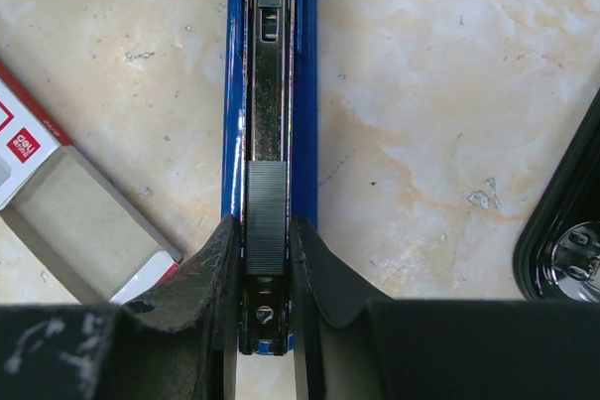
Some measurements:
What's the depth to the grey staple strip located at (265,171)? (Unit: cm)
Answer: I'd say 13.0cm.
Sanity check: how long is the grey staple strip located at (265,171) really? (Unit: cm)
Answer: Roughly 3.4cm at its longest.
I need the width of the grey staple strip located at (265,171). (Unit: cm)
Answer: It's about 1.2cm across.
